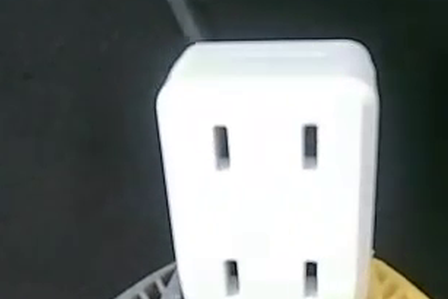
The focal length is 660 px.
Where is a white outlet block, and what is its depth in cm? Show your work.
Position in the image: (267, 123)
Edge pixels: (168, 199), (374, 199)
Apparent span = 374 - 168 = 206 px
Physical span ~ 3.4 cm
Distance = focal length * physical span / apparent span = 660 * 3.4 / 206 = 10.9 cm
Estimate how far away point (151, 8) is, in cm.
16.8
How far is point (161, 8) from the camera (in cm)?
16.8
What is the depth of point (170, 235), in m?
0.17
